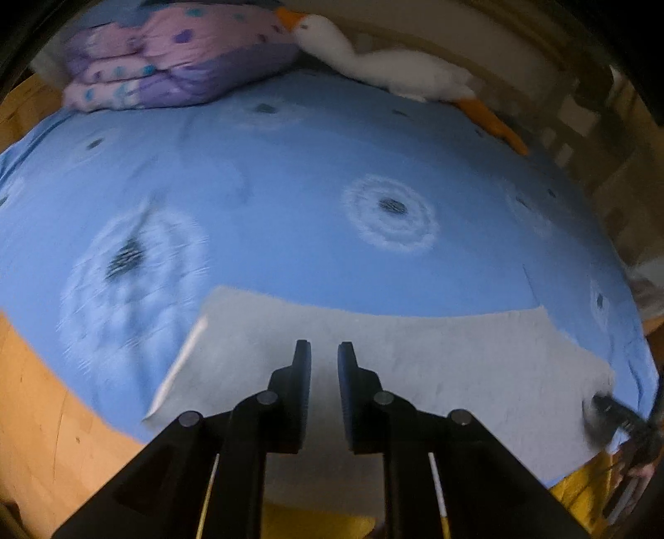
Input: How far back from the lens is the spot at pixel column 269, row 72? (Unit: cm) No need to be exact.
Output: The distance between the lens and the spot at pixel column 269, row 72 is 51cm.
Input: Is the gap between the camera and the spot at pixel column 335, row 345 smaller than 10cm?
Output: nope
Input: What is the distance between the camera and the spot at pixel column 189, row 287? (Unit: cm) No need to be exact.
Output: The distance from the camera to the spot at pixel column 189, row 287 is 20cm.
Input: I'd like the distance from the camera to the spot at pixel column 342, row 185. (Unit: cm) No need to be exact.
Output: The spot at pixel column 342, row 185 sits 32cm from the camera.
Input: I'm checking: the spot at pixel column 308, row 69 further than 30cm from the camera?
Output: yep
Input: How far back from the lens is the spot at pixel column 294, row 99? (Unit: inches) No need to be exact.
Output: The z-distance from the camera to the spot at pixel column 294, row 99 is 18in.
